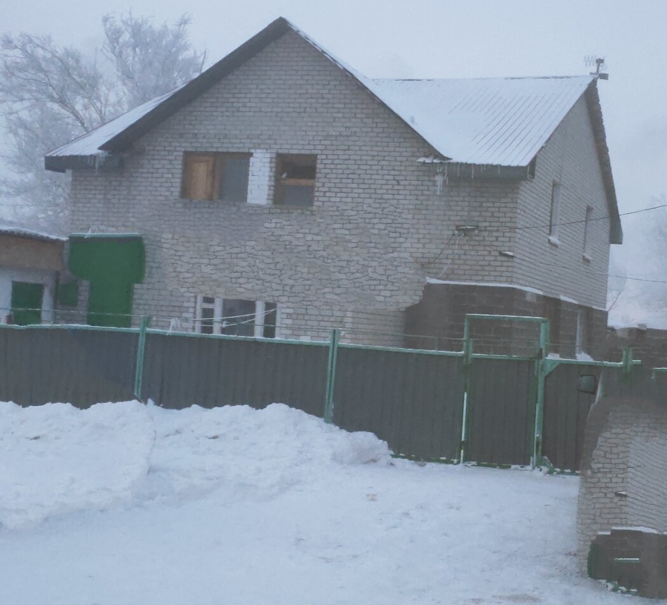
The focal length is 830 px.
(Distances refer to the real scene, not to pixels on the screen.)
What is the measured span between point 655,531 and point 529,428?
5.04 meters

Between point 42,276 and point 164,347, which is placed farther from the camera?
point 42,276

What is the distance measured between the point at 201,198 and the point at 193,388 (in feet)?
18.1

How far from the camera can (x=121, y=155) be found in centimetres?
1630

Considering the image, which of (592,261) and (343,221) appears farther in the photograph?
(592,261)

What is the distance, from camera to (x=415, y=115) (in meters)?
15.9

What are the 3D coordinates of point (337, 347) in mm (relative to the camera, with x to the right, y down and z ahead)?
(59, 596, 11031)

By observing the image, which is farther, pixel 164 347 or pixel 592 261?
pixel 592 261

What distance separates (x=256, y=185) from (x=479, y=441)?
730 cm

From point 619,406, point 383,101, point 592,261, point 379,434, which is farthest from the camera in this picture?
point 592,261

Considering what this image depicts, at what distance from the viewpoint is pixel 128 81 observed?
3072 cm

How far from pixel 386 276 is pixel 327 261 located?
3.75 ft

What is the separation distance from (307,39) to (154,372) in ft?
23.5

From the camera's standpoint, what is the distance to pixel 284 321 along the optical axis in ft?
50.4

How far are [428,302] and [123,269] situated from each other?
237 inches

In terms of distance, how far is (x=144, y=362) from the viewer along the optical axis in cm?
1190

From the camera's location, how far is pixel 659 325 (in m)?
51.2

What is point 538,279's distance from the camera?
16.1m

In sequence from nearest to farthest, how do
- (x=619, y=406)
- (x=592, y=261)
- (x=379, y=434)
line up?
(x=619, y=406)
(x=379, y=434)
(x=592, y=261)

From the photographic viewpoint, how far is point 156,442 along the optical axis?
10.1 meters

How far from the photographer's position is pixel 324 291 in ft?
49.6

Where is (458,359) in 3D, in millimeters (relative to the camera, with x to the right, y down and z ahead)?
(1614, 733, 10695)

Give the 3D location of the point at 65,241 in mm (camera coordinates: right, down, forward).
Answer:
(-5270, -1196, 16344)
